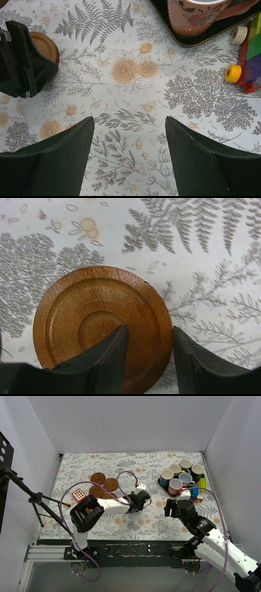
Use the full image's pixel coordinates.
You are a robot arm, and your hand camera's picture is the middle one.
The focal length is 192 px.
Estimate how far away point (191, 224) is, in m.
0.15
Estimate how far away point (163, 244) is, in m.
0.15
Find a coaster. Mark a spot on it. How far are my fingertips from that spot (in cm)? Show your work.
Where the fingertips would meet: at (150, 331), depth ≈ 14.9 cm
Coaster: at (92, 316), depth ≈ 14.4 cm
Forward = object depth - fingertip depth = 14.4 - 14.9 = -0.5 cm
Right of the fingertips ≈ -4.3 cm
Down from the fingertips ≈ -1.2 cm
Straight-line distance = √(forward² + right² + down²) = √((-0.5)² + (-4.3)² + (-1.2)²) = 4.5 cm
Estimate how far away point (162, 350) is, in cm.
14.6
